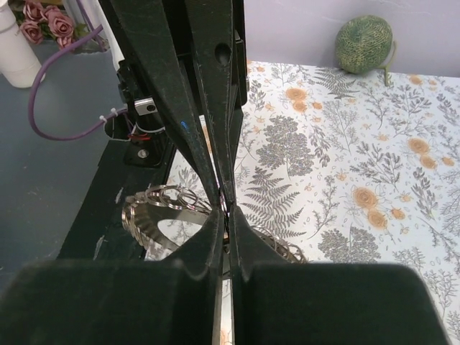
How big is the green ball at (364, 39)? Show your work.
True span ~ 11.7 cm
Edges: (364, 16), (364, 72)
Apparent span = 72 - 16 = 56 px
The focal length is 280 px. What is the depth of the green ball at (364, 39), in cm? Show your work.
Distance = focal length * true span / apparent span = 280 * 11.7 / 56 = 58.5 cm
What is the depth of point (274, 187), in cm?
48.1
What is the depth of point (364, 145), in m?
0.54
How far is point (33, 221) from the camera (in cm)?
43.8
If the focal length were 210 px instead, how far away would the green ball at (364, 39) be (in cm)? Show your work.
Distance = focal length * true span / apparent span = 210 * 11.7 / 56 = 43.9 cm
